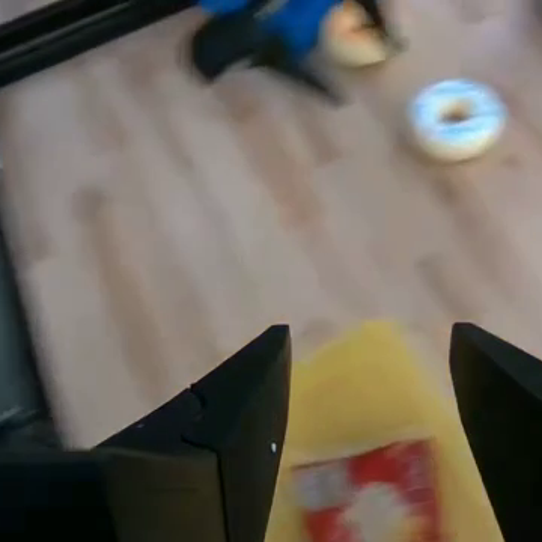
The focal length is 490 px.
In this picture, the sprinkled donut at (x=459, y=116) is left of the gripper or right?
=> Right
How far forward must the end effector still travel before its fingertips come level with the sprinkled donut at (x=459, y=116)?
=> 0.380 meters
